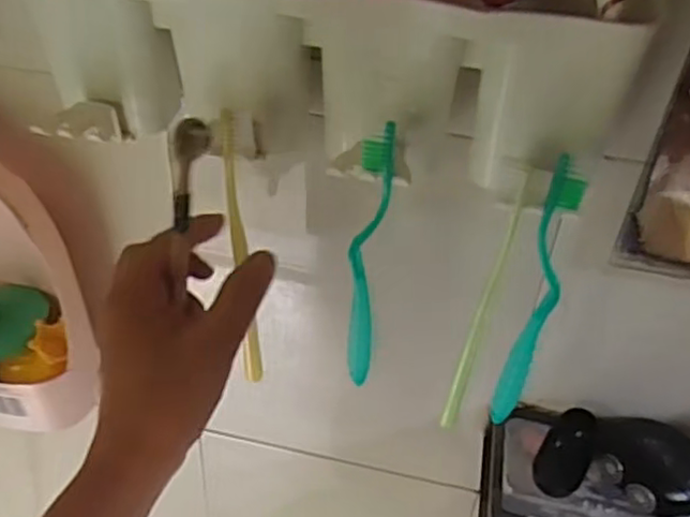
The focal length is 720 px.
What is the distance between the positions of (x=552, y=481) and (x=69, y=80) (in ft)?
1.250

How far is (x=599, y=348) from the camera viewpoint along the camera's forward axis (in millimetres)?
504

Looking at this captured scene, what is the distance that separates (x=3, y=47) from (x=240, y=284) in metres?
0.235

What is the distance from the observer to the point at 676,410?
522 millimetres

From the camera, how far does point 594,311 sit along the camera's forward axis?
1.595 ft

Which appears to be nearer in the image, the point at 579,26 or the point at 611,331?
the point at 579,26

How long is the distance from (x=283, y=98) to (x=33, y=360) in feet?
0.967

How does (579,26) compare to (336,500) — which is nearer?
(579,26)

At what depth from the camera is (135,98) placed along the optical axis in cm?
39.2

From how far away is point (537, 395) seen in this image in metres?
0.534

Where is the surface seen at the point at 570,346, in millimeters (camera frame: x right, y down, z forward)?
(157, 62, 508)

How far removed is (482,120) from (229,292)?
15.3 cm

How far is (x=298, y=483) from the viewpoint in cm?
143.9

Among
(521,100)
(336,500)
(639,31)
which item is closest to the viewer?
(639,31)

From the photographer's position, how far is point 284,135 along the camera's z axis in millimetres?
396

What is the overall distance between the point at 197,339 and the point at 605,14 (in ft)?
0.767

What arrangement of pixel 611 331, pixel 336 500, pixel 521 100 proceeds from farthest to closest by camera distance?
pixel 336 500 > pixel 611 331 > pixel 521 100

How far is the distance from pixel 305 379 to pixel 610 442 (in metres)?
0.269

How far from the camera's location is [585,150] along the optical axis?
0.351 m

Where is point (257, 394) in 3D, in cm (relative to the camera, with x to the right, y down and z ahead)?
(-8.1, 12.6, 66.4)

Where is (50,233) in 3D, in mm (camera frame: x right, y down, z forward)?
(-198, -17, 476)

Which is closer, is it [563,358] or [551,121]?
[551,121]

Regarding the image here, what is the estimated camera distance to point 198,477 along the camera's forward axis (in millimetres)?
1466
